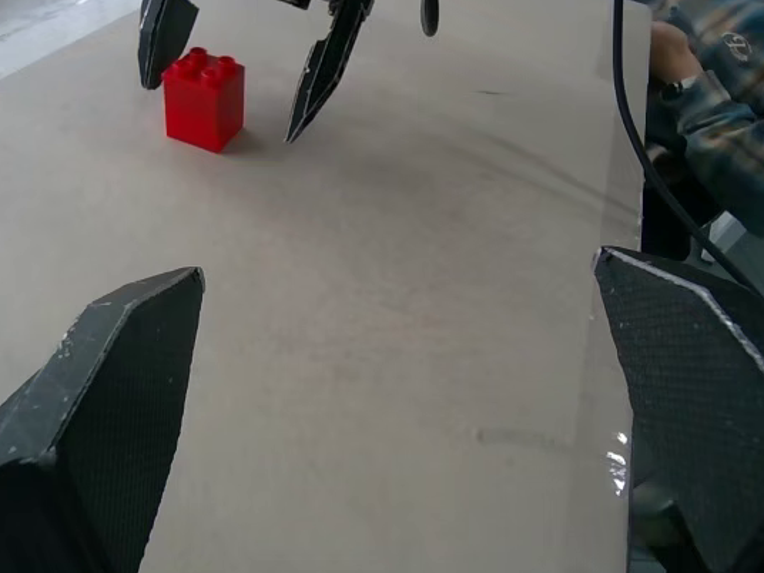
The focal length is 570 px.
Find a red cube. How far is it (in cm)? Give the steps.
Position in the image: (204, 84)
Endpoints: (201, 147), (205, 48)
Size in the image = sqrt((205 - 201)^2 + (147 - 48)^2) = 99 px
True size ≈ 5.0 cm
Depth = focal length * true size / size in the image = 570 * 5.0 / 99 = 28.8 cm
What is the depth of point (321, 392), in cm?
20.5
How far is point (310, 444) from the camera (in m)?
0.190
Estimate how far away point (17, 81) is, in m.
0.307
